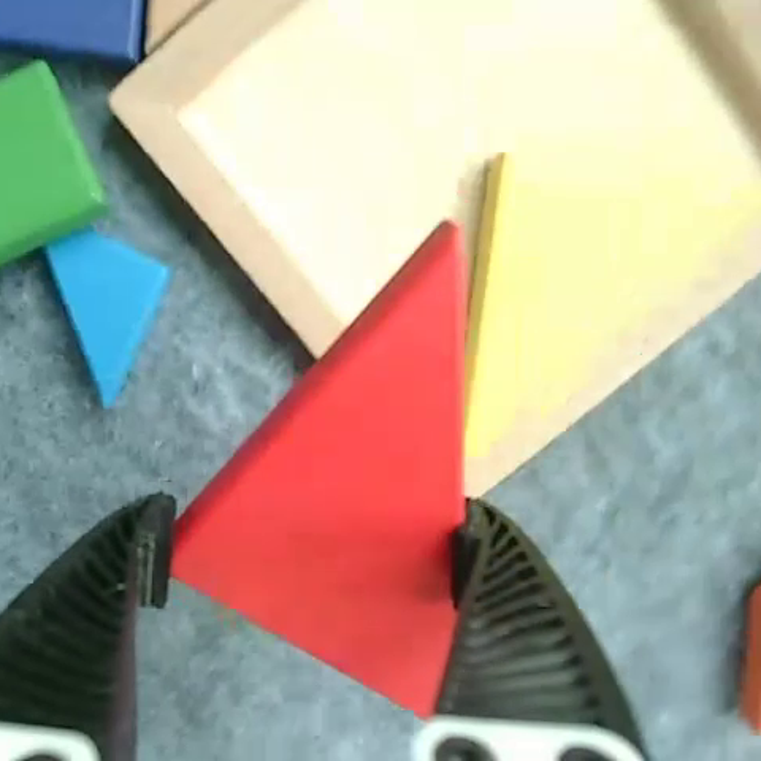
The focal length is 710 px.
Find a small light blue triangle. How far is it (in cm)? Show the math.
Location: (111, 303)
Edges: (73, 327), (164, 291)
Size in pixels = √((164 − 73)² + (327 − 291)²) = 98 px
True size ≈ 2.1 cm
Depth = focal length × true size / size in pixels = 710 × 2.1 / 98 = 15.2 cm
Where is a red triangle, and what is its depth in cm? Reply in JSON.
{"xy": [365, 444], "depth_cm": 10.7}
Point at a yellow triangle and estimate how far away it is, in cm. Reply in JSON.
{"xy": [585, 294], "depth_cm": 15.9}
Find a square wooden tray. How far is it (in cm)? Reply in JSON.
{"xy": [230, 151], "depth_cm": 15.8}
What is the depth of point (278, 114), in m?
0.158
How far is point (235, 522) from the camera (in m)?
0.114
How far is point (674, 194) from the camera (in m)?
0.157
